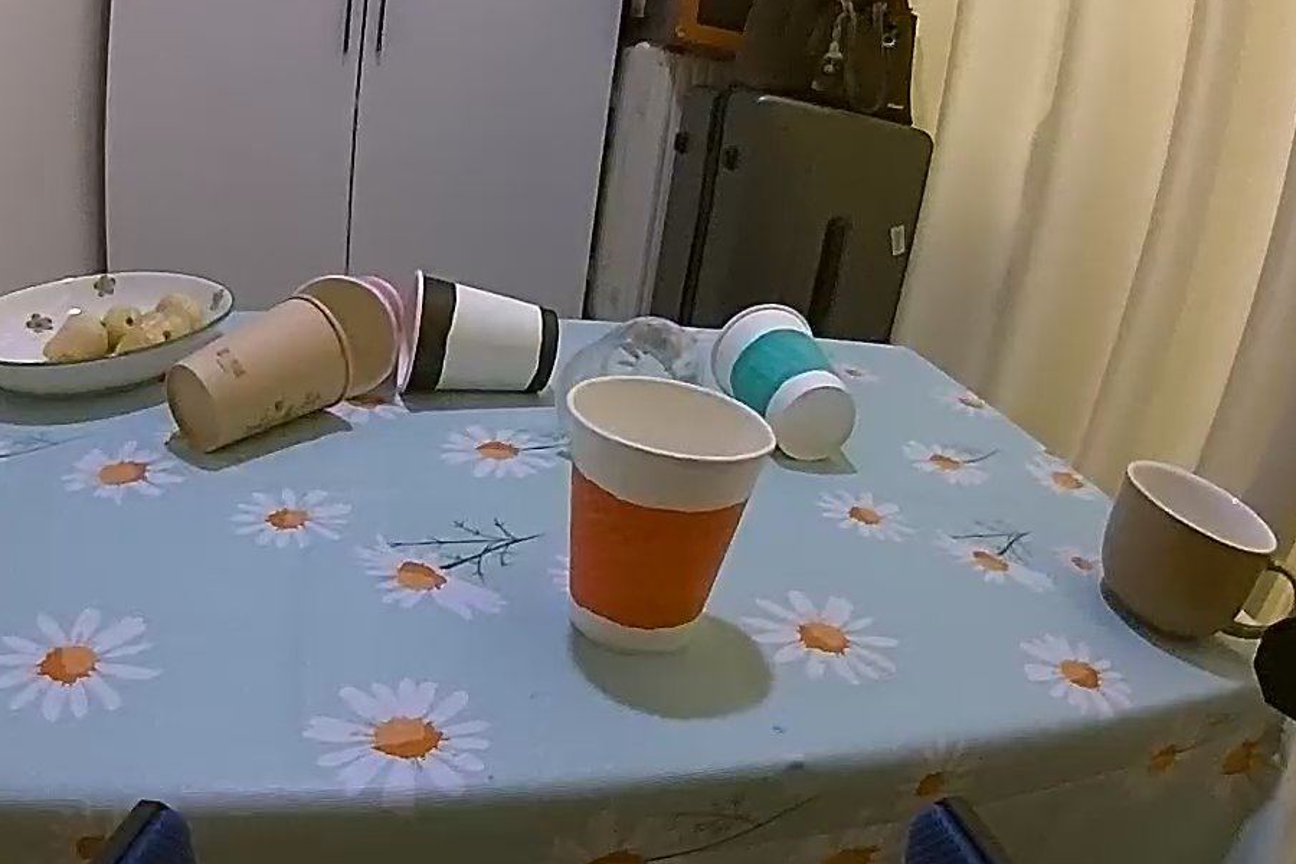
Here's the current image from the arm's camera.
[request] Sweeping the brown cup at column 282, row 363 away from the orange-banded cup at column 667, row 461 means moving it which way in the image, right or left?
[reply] left
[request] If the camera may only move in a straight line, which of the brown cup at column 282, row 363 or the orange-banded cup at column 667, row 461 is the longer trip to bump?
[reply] the brown cup
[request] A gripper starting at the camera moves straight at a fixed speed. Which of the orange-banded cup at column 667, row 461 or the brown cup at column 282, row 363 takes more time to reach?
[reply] the brown cup
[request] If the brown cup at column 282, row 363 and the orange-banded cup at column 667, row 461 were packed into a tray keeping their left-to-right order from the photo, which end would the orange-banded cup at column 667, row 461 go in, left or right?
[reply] right
